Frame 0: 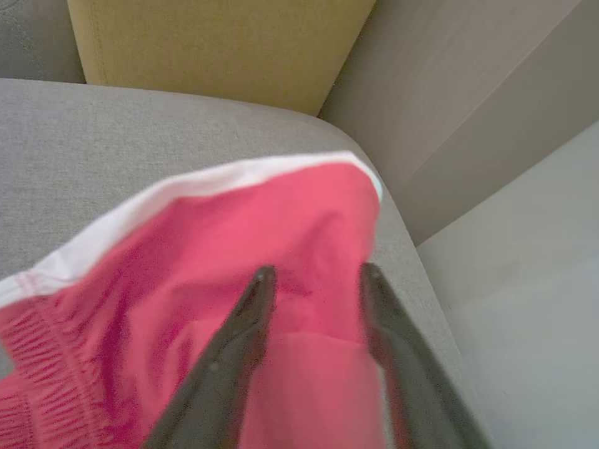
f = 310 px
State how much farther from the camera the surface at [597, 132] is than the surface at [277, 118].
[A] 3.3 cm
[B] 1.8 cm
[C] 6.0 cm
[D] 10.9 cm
C
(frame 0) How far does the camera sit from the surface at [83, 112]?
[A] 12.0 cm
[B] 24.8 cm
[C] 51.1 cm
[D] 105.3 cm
B
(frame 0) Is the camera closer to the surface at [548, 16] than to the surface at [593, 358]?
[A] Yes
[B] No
A
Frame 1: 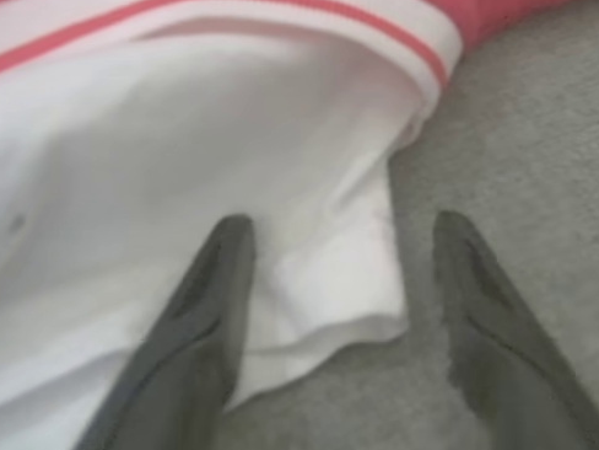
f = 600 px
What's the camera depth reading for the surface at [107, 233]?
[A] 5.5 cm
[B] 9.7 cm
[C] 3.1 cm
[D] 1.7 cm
B
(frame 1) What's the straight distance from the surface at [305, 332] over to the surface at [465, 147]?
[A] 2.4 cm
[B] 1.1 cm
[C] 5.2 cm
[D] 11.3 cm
C
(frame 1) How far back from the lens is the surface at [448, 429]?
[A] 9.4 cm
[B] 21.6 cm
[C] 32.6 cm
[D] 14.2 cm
A
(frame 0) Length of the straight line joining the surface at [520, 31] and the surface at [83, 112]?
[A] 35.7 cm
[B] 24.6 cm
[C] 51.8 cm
A
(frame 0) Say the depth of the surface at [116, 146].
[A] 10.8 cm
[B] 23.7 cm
B
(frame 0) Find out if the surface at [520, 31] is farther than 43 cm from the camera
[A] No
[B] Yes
A
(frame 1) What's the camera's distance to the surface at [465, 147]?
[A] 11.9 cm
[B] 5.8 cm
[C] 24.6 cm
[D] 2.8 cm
A
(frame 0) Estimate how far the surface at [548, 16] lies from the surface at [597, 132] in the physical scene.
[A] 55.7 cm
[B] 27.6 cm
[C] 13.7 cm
B
